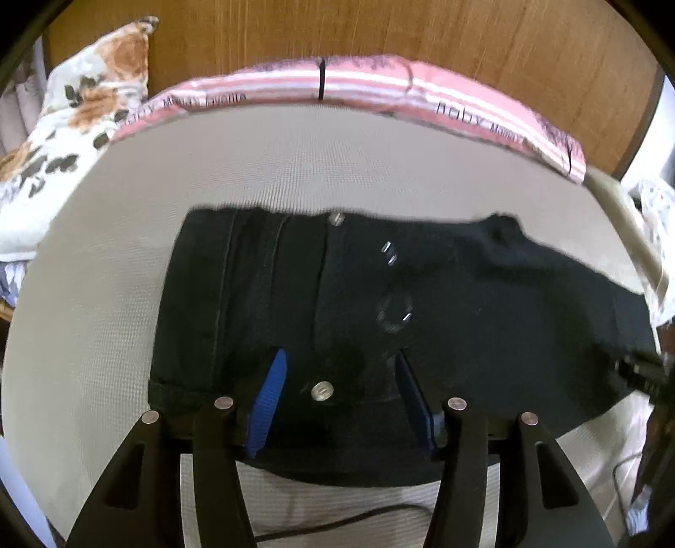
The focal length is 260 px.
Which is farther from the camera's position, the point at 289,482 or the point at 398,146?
the point at 398,146

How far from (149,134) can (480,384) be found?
0.552 m

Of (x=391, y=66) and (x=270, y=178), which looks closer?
(x=270, y=178)

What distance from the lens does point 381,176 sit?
0.270 metres

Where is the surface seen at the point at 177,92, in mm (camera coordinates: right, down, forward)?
(-277, -330, 287)

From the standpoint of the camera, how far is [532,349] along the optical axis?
181 millimetres

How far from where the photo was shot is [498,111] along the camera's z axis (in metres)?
0.333

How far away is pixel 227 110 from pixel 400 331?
423mm

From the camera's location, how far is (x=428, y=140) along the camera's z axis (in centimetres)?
33.8

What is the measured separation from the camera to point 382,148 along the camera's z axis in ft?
0.994

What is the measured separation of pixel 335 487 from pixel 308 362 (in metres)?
0.084

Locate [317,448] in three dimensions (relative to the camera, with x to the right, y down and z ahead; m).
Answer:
(-0.011, 0.084, 0.114)

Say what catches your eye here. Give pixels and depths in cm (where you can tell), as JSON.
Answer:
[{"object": "floral cushion", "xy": [63, 127]}, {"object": "metal waist button", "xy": [322, 391], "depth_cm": 13.0}, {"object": "beige ribbed mattress", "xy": [295, 169], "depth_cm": 26.1}]

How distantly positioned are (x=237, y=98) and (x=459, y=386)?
1.579 feet

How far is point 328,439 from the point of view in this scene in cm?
11.7

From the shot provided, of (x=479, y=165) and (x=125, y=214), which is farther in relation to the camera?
(x=479, y=165)

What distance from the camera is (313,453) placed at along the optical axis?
11.2 centimetres

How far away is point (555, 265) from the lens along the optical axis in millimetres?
237
